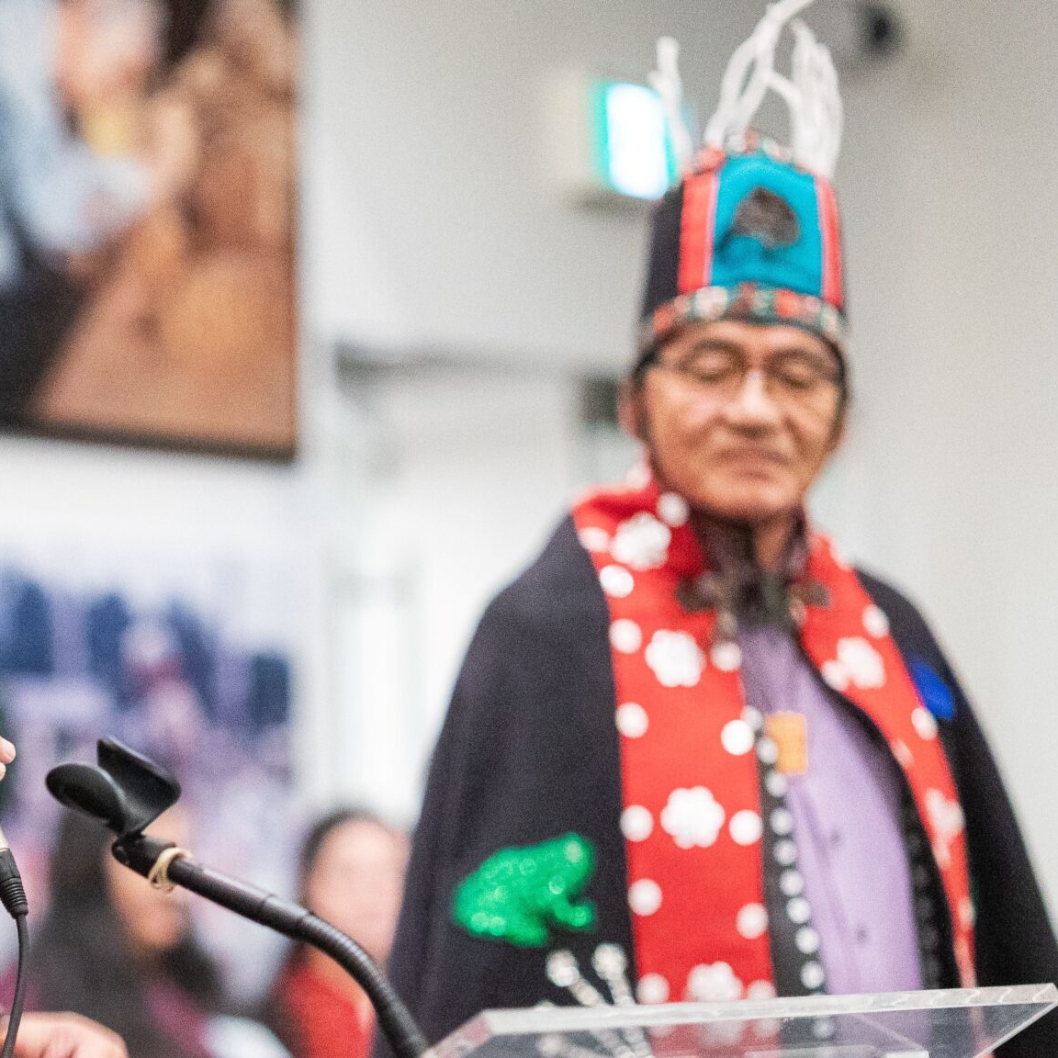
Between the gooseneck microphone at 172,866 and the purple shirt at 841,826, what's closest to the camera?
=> The gooseneck microphone.
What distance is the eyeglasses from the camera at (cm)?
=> 266 centimeters.
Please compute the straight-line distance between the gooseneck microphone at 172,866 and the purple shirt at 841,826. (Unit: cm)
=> 93 centimeters.
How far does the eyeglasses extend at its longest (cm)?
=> 14 centimeters.
